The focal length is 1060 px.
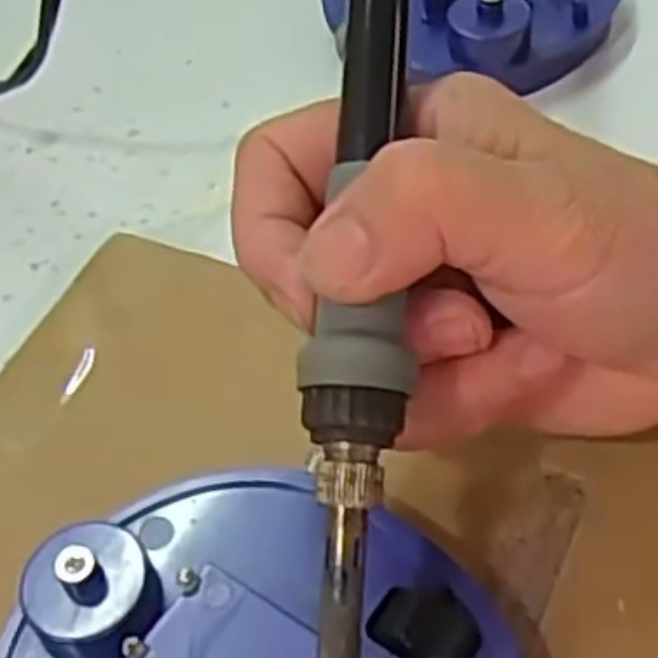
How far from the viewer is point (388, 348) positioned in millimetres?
197

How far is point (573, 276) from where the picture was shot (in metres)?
0.195

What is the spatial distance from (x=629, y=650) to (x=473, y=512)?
0.155 feet

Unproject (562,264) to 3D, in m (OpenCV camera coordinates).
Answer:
(0.043, -0.012, 0.194)

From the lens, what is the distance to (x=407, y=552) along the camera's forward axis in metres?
0.239

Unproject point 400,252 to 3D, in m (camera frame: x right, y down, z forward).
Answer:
(0.013, -0.014, 0.189)

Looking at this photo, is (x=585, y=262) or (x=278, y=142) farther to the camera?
(x=278, y=142)

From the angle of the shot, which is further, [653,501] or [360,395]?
[653,501]

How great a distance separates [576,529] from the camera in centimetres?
25.5

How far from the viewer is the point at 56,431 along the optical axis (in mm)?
285

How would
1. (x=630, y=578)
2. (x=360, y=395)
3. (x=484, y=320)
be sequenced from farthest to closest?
(x=630, y=578)
(x=484, y=320)
(x=360, y=395)

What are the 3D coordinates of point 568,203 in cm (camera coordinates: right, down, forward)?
(4.4, -2.3, 19.3)

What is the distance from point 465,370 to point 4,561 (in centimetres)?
12.5

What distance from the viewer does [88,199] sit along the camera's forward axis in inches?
13.81

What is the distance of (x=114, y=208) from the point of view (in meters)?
0.347

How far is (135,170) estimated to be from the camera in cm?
35.6

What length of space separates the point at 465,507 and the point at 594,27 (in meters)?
0.189

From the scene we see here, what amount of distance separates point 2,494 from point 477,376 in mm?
131

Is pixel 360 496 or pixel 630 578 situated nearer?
pixel 360 496

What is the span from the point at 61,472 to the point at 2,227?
10.6cm

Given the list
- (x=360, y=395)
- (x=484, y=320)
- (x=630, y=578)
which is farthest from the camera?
(x=630, y=578)

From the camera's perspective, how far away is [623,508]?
257mm

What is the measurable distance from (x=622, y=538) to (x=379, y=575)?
61 mm
